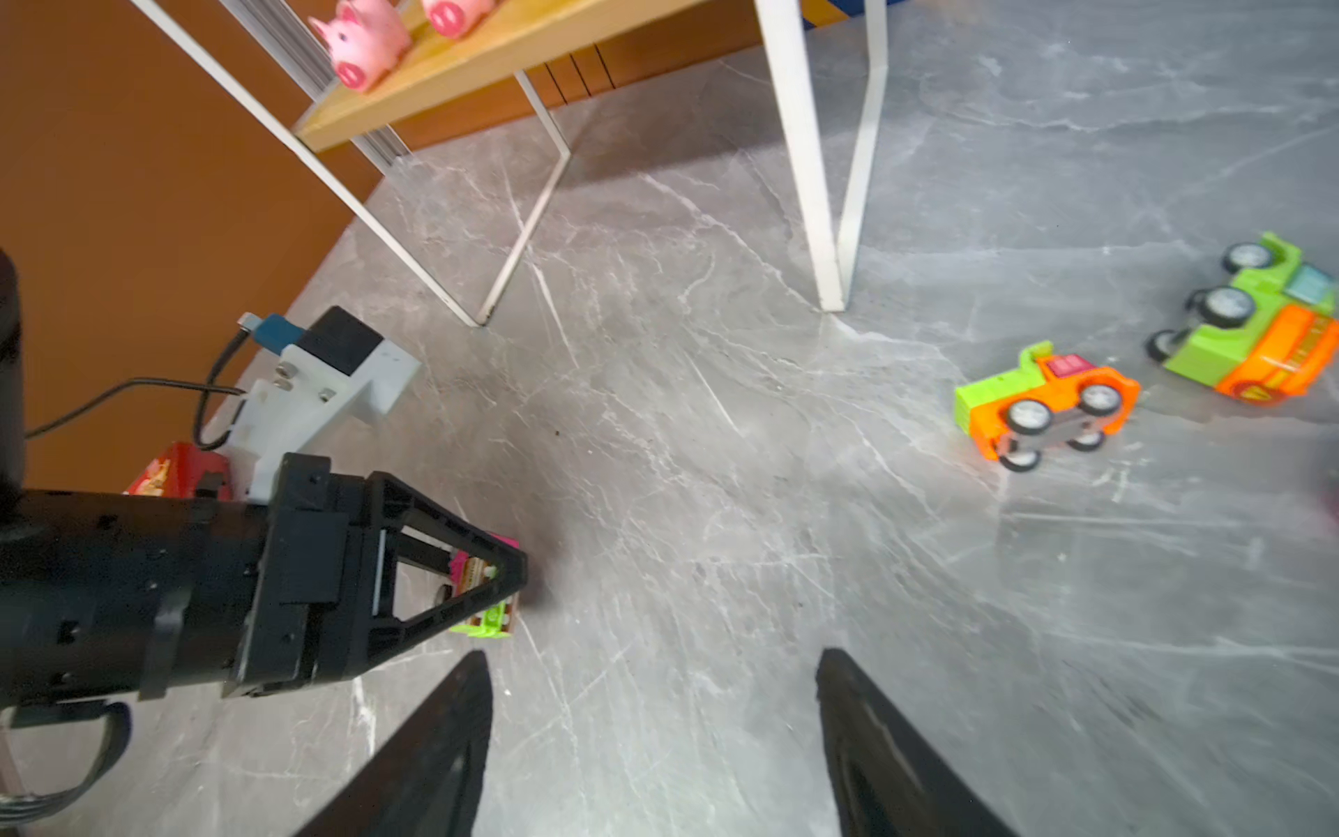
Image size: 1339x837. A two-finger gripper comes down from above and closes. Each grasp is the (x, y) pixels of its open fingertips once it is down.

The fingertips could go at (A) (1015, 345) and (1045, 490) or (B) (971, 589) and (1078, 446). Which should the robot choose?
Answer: A

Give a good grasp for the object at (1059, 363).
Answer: [[977, 367], [1095, 481]]

